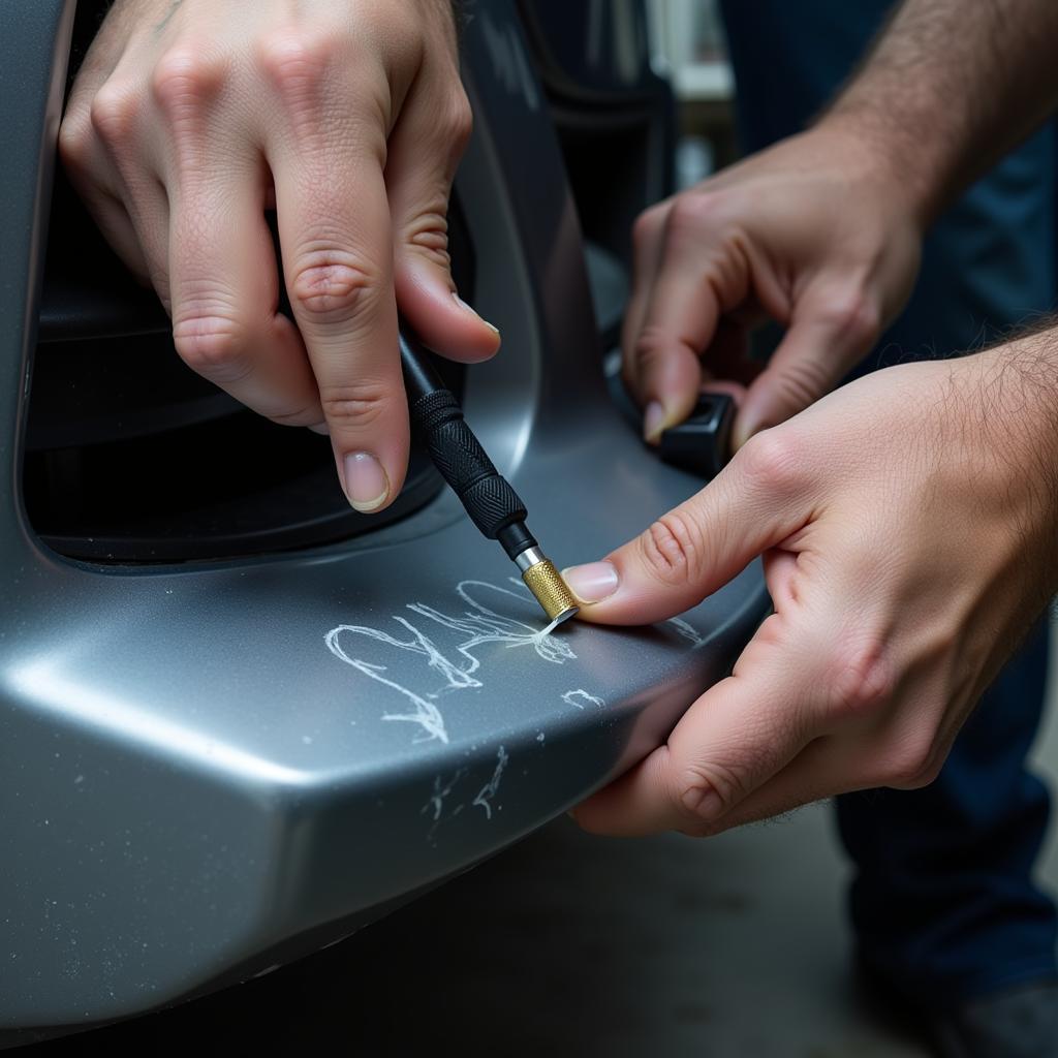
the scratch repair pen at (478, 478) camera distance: 19.2 in
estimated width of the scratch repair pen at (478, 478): 0.4 in
